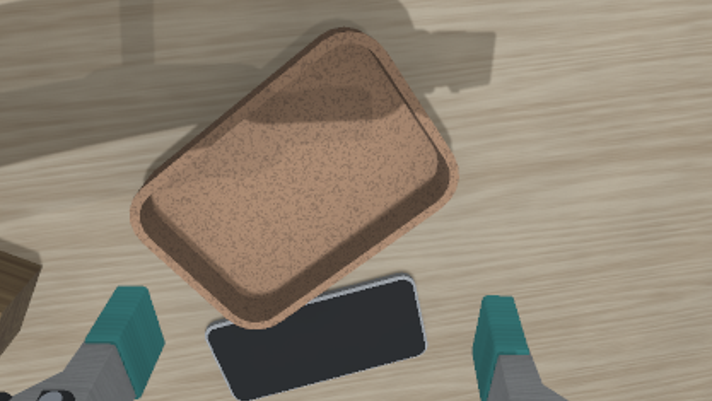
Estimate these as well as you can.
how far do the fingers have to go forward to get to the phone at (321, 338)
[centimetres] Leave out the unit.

15.3

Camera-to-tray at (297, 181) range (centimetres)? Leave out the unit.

32.2

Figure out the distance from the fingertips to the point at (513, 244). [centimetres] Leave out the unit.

24.9

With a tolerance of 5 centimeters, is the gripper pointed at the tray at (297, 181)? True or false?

false

